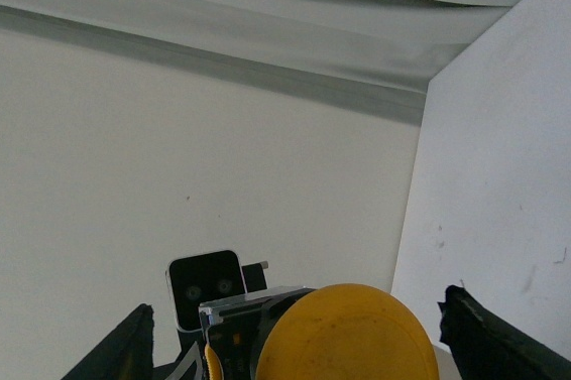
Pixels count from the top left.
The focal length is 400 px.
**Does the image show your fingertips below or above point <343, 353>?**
above

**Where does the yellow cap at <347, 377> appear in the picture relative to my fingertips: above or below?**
below

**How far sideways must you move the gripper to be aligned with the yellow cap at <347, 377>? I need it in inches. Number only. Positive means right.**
0.4

